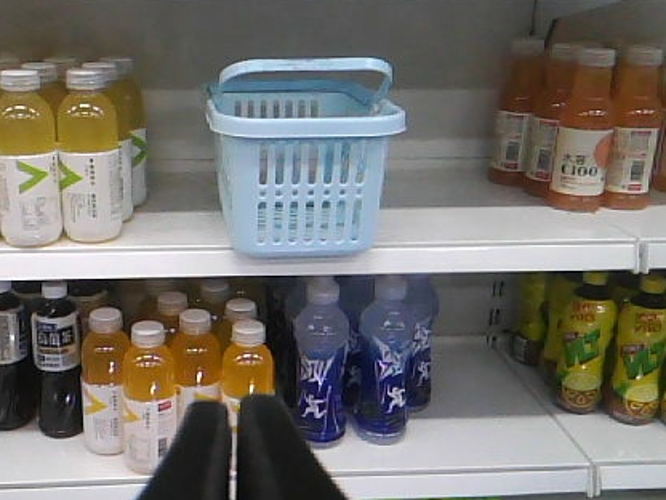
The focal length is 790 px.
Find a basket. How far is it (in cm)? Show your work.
Location: (301, 138)
Opposite edges: (216, 157), (385, 157)
Size in pixels = 385 - 216 = 169 px
Real size: about 17.0 cm
Distance from the camera = focal length * real size / size in pixels = 790 * 17.0 / 169 = 79.5 cm
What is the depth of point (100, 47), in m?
1.112
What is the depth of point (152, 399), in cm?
90.4
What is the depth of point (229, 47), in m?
1.122
